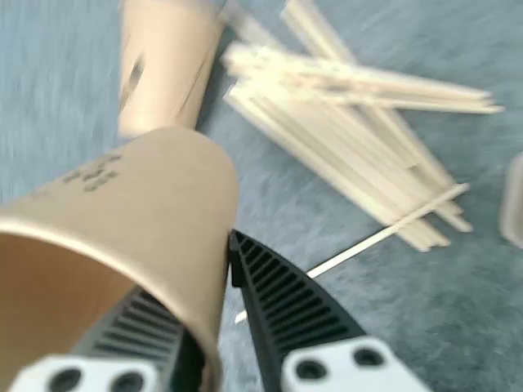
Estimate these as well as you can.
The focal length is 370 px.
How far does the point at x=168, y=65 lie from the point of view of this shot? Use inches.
I'd say 10.1 inches.
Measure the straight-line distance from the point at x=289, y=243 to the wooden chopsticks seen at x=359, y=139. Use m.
Best guess: 0.098 metres.
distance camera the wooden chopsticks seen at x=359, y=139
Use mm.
It's roughly 286 millimetres from the lens.
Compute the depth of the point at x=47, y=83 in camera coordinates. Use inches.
About 12.4 inches.
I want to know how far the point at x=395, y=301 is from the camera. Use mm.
It's about 279 millimetres away.
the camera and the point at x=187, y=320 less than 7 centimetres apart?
No
